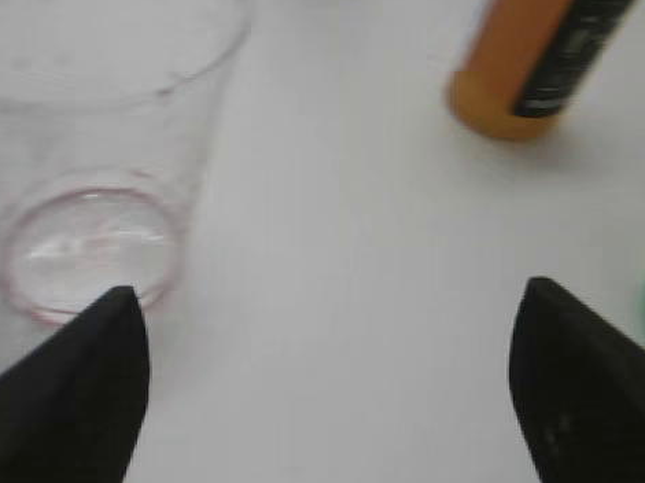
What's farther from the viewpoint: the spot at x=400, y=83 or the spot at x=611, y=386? the spot at x=400, y=83
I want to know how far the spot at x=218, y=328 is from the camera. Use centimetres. around 19.8 centimetres
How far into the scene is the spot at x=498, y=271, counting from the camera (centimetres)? around 22.4 centimetres
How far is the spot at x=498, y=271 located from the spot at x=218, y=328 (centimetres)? around 9.3 centimetres
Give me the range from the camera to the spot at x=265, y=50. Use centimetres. around 27.3 centimetres
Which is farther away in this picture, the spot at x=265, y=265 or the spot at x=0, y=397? the spot at x=265, y=265
